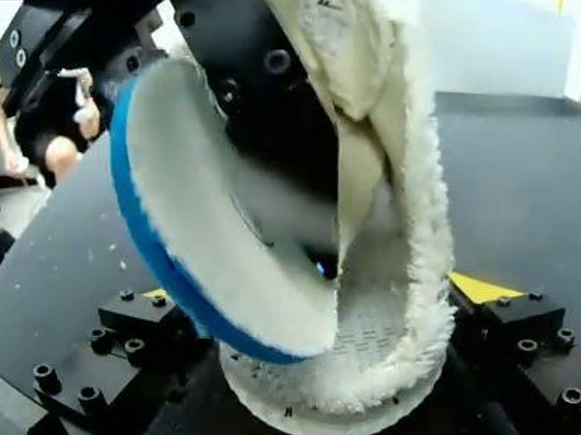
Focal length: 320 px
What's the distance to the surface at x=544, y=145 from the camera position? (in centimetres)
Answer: 22
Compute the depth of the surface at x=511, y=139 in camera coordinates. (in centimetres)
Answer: 24
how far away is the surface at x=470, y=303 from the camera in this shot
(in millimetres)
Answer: 82
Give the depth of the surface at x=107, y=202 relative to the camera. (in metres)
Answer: 0.19
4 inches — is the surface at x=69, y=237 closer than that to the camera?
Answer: No
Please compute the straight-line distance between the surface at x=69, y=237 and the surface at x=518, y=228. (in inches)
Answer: 10
